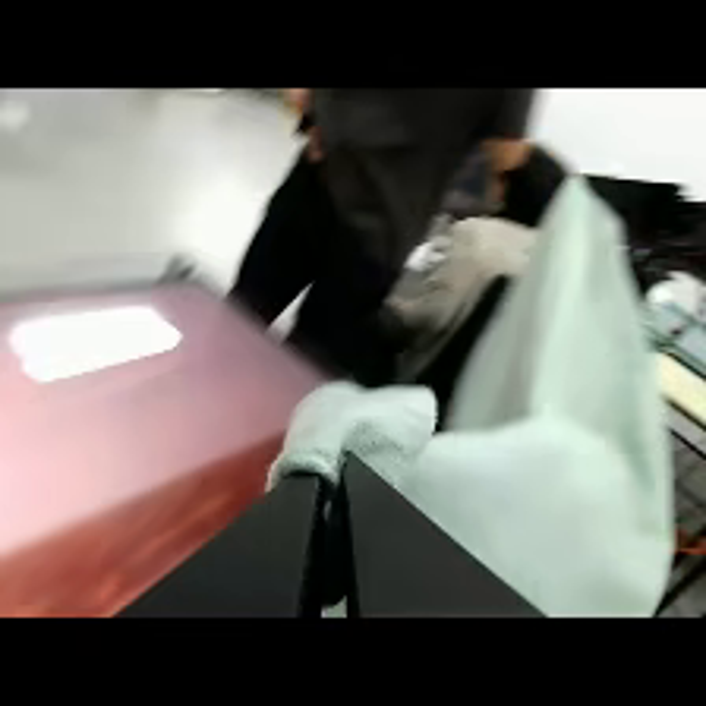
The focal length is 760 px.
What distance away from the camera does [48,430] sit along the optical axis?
2.983 ft

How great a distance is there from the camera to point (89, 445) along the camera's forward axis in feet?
3.035

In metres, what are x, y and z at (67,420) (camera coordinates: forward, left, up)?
(0.943, 0.325, -0.069)

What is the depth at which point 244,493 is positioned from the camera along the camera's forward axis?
3.356 ft

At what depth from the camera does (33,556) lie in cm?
76.7

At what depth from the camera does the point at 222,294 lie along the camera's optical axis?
4.782 feet

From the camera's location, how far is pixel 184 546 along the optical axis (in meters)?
0.894

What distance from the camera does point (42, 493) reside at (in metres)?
0.820

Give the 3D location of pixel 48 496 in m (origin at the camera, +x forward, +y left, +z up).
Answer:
(0.819, 0.303, -0.142)

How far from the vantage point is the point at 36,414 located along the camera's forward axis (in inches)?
36.30

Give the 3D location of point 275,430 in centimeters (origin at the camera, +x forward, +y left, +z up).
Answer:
(117.3, 8.2, -10.1)

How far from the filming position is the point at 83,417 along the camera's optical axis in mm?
963
